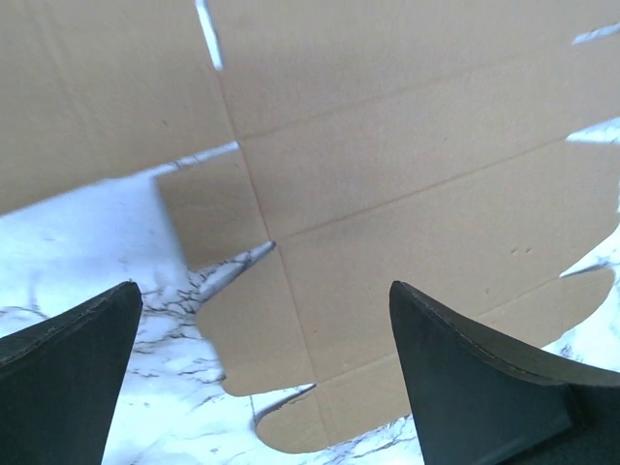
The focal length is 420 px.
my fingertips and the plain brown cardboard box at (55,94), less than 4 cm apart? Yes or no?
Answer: No.
